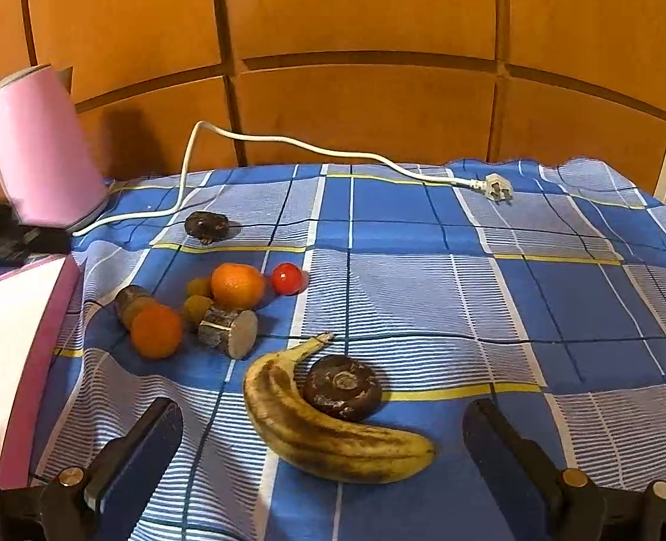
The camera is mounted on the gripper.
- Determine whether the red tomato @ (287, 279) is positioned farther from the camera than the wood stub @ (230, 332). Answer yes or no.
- yes
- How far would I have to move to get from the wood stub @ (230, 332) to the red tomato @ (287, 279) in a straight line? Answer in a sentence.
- It's about 7.8 cm.
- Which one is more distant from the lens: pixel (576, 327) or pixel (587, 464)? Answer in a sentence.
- Pixel (576, 327) lies farther out.
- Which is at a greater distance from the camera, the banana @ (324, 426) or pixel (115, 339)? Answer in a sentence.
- My answer is pixel (115, 339).
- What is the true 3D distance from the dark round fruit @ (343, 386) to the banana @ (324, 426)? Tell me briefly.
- Just about 3.0 cm.
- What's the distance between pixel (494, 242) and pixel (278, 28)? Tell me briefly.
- 38.8 cm or so.
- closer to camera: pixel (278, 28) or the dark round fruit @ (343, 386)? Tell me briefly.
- Closer: the dark round fruit @ (343, 386)
